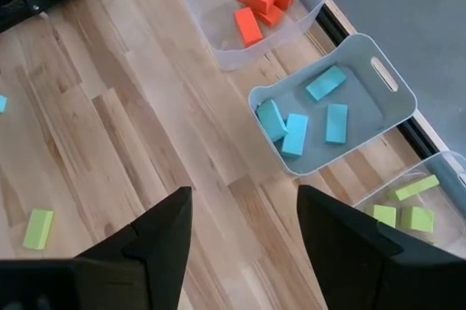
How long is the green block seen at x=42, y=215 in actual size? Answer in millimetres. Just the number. 59
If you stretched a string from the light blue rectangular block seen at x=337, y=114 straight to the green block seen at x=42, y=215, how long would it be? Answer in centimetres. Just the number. 49
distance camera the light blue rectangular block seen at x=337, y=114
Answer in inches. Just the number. 18
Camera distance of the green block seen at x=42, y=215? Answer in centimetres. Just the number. 47
